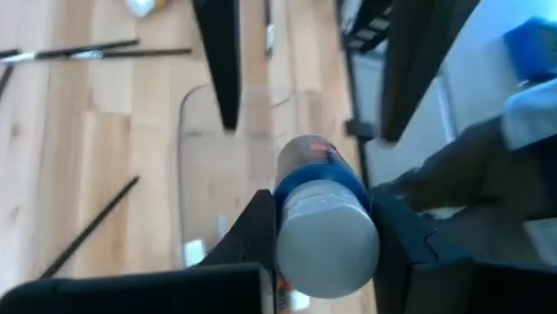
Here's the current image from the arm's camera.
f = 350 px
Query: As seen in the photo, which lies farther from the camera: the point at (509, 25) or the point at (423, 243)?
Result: Ranking the point at (509, 25) and the point at (423, 243) by depth, the farther comes out as the point at (509, 25).
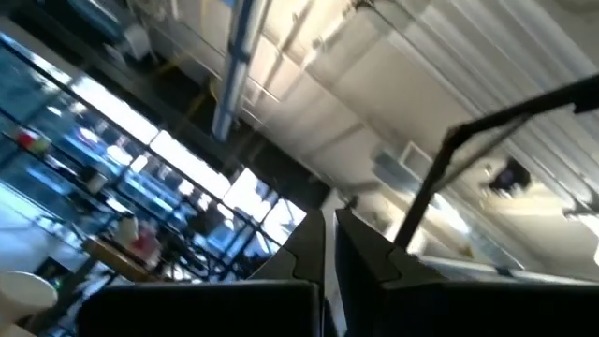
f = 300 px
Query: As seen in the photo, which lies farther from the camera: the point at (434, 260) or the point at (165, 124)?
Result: Ranking the point at (434, 260) and the point at (165, 124) by depth, the farther comes out as the point at (165, 124).
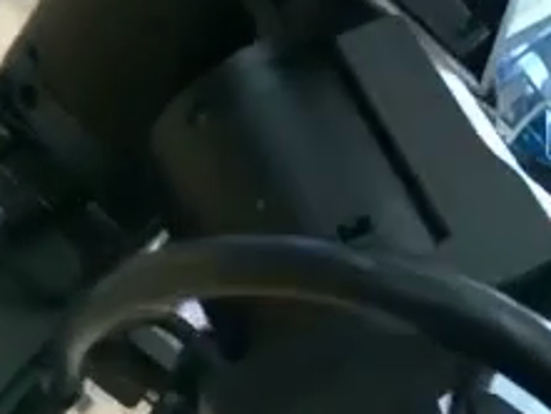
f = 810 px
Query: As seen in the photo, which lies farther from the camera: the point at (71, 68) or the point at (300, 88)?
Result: Ranking the point at (71, 68) and the point at (300, 88) by depth, the farther comes out as the point at (71, 68).
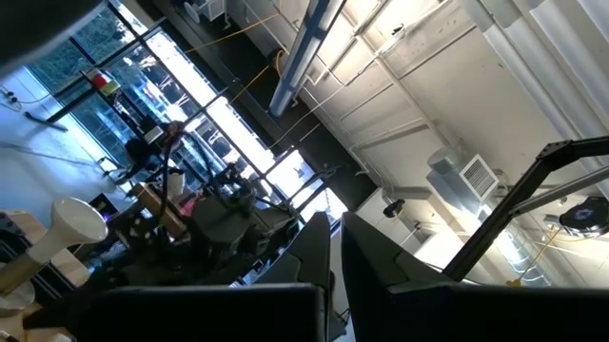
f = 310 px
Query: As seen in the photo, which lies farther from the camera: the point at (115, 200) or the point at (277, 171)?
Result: Ranking the point at (115, 200) and the point at (277, 171) by depth, the farther comes out as the point at (277, 171).
